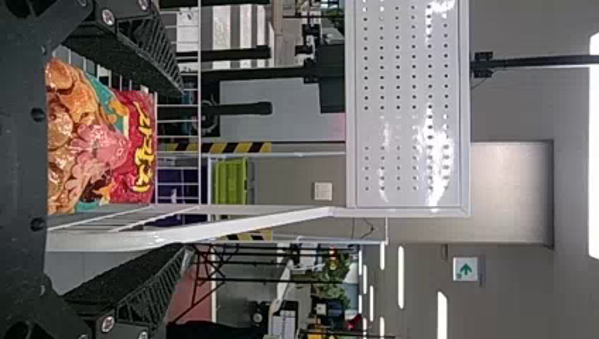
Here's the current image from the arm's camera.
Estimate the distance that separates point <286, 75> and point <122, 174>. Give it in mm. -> 1147 millimeters
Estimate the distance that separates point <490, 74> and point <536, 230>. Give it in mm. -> 1293 millimeters
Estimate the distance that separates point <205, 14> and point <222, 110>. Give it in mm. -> 1757 millimeters
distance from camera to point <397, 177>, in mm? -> 487 millimeters
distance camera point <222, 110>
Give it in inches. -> 68.1 inches
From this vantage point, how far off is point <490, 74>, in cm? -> 135.2 centimeters
